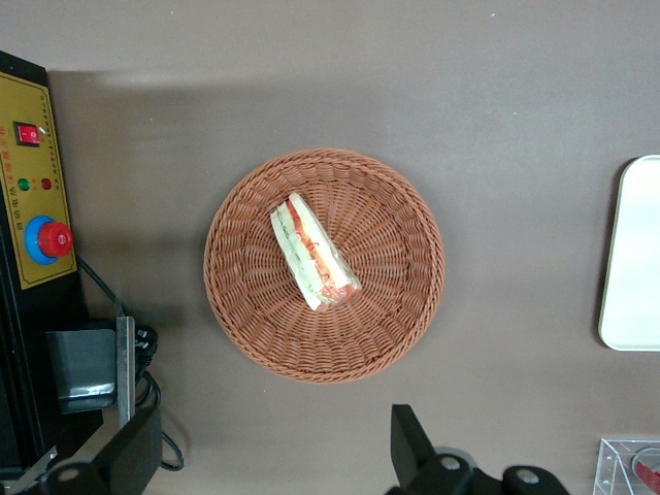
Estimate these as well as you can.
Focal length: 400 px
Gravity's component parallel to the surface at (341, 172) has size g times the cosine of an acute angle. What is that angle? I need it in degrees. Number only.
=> 54
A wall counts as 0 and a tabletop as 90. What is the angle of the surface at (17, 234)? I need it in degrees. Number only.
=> 3
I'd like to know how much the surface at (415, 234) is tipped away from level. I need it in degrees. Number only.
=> 47
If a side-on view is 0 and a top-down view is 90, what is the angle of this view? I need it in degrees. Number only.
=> 82
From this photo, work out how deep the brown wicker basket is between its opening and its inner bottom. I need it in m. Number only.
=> 0.040
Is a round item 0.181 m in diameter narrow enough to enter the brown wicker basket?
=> yes
